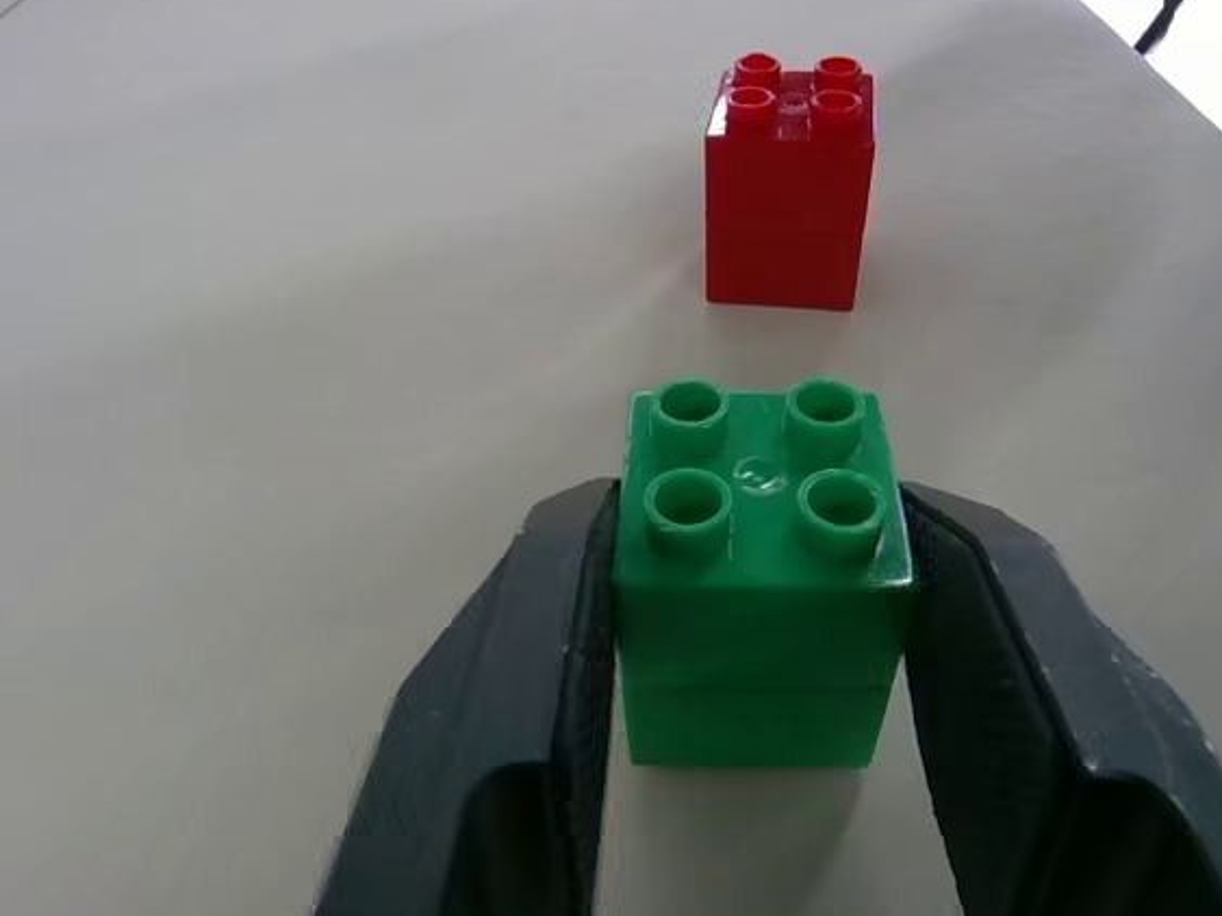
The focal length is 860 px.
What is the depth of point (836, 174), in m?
0.157
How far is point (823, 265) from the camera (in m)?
0.169
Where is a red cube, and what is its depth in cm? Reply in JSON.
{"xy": [788, 137], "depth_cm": 15.5}
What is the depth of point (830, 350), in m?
0.165
